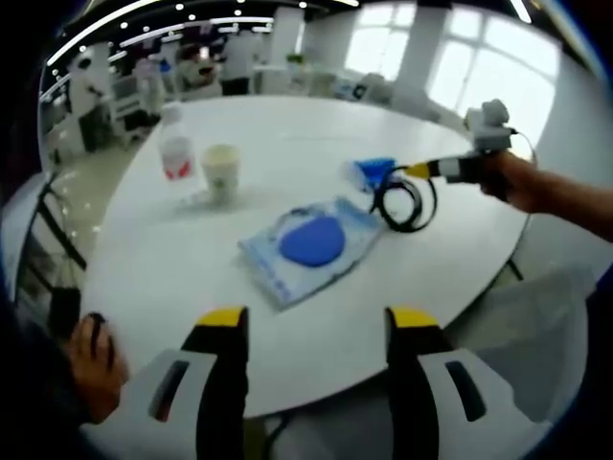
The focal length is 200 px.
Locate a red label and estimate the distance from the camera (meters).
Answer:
(182, 172), 0.246 meters

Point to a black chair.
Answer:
(64, 311)

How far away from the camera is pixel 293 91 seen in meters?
2.55

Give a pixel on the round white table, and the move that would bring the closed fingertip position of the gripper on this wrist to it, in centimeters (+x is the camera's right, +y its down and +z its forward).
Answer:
[287, 125], offset (-8.2, -37.6, 48.1)

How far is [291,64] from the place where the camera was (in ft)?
8.67

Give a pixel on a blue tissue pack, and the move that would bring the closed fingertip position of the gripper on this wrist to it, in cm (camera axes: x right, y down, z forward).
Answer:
(373, 172), offset (13.4, -16.6, 30.7)

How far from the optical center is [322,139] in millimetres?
560

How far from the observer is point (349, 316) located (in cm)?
22.6

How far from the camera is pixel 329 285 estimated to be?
0.829 ft

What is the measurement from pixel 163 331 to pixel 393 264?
328 millimetres

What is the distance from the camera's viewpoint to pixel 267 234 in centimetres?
28.1

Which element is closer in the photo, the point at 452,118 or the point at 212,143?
the point at 212,143

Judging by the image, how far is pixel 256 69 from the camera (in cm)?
218.9

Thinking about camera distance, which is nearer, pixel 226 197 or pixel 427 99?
pixel 226 197

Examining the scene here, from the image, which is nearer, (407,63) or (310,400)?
(310,400)

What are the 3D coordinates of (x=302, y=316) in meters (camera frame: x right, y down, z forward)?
(-0.013, 0.104, 0.217)

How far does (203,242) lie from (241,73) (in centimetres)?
258.2

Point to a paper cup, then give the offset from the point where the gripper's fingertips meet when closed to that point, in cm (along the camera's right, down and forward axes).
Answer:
(220,171), offset (-13.4, -13.0, 14.6)

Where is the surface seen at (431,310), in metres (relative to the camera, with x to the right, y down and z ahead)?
(0.171, 0.123, 0.243)

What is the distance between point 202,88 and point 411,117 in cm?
216.9

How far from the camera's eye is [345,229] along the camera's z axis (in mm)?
321

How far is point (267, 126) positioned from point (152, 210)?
0.44 meters
